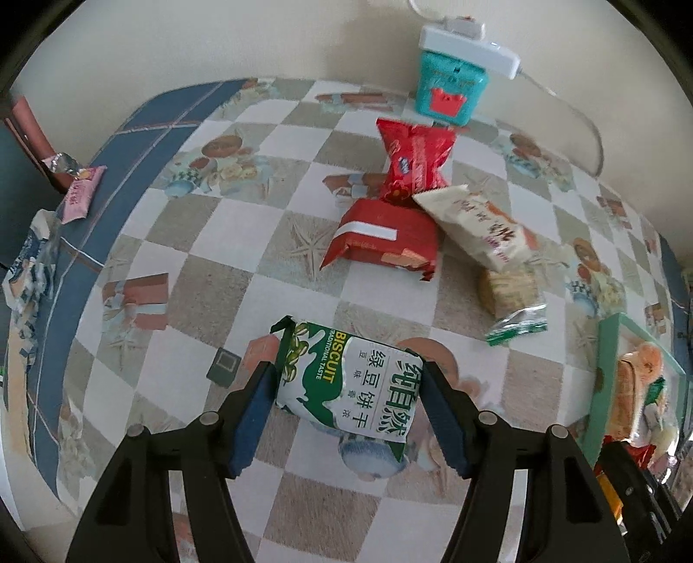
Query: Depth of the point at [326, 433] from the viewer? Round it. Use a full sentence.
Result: Judging by eye, the point at [326, 433] is 15 cm from the camera.
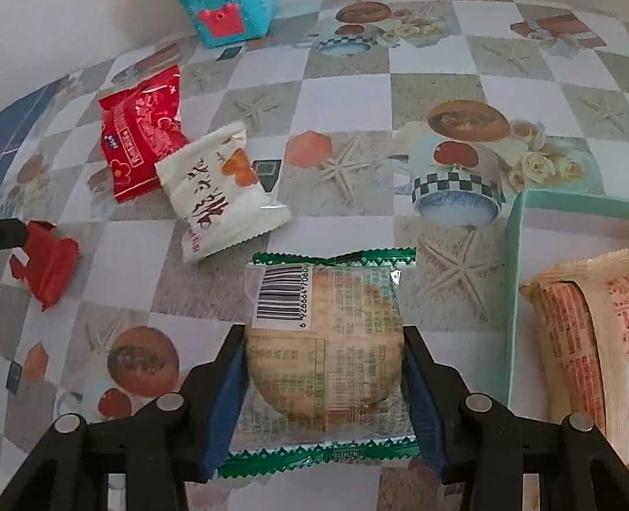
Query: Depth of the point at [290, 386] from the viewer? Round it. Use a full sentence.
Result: Judging by eye, the point at [290, 386] is 10 cm from the camera.
